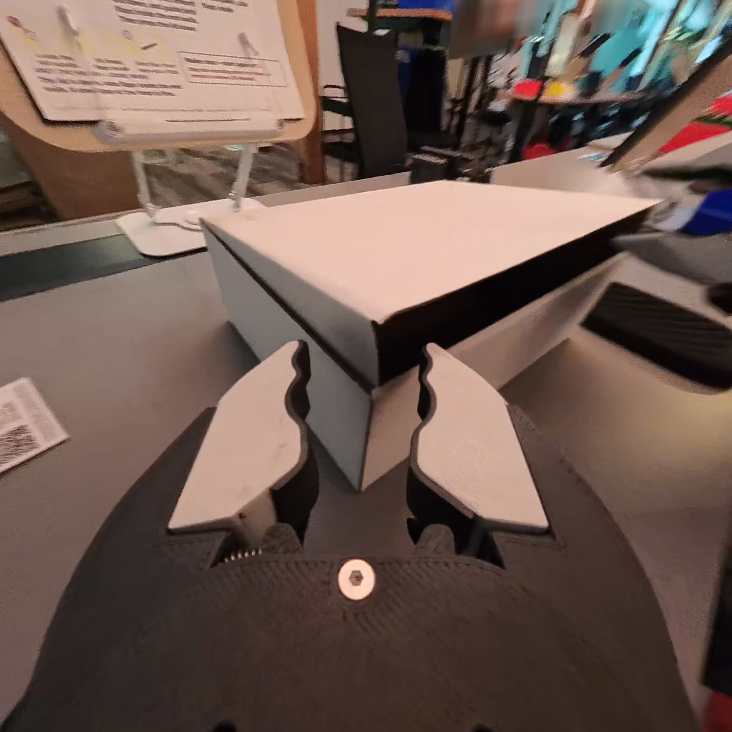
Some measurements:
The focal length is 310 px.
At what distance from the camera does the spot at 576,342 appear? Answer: The depth is 34.8 centimetres.
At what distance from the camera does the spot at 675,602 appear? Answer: The depth is 17.9 centimetres.
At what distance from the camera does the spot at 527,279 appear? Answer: The depth is 16.8 centimetres.
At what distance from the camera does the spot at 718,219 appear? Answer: The depth is 68.0 centimetres.
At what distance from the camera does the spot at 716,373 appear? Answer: The depth is 30.6 centimetres.
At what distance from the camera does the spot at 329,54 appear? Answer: The depth is 311.4 centimetres.
